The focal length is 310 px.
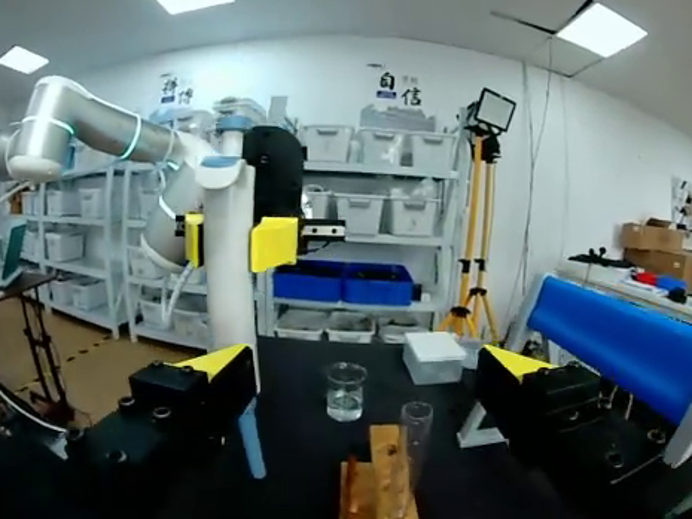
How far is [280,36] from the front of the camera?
2189 mm

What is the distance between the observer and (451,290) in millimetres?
1904

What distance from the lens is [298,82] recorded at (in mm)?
2250

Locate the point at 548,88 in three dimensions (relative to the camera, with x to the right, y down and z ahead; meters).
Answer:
(1.814, -1.530, 2.087)

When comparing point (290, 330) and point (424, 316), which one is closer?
point (290, 330)

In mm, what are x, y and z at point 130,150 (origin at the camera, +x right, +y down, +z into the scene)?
(-470, -221, 529)

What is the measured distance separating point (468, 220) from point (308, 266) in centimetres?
118.5

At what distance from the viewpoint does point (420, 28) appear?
197.2 centimetres

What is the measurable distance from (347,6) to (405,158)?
1287mm

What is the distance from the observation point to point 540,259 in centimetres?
239.5

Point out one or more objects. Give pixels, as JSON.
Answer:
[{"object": "tube", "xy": [414, 463]}]

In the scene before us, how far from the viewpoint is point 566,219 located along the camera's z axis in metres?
2.34

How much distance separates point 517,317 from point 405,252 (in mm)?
2061

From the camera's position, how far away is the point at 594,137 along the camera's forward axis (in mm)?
2210

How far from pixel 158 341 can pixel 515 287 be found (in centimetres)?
301.9

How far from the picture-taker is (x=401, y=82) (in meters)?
2.22

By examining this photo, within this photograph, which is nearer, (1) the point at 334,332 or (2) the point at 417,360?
(2) the point at 417,360

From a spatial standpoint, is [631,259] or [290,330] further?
[631,259]
